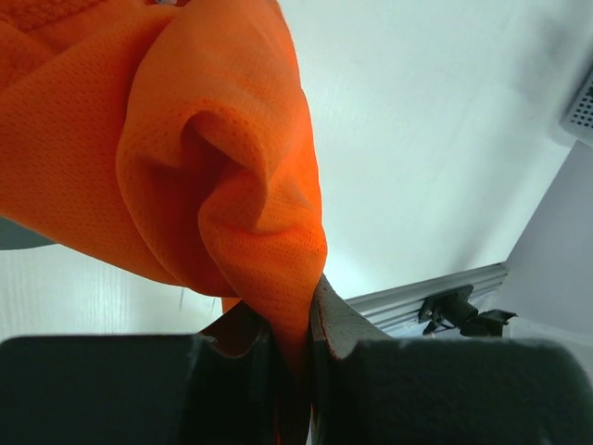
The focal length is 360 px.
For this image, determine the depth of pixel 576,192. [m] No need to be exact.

0.84

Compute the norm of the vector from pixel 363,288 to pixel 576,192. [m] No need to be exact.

0.65

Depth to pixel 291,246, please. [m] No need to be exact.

0.10

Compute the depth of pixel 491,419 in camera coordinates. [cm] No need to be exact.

3

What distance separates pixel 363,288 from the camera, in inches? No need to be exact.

24

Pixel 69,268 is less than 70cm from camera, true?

yes

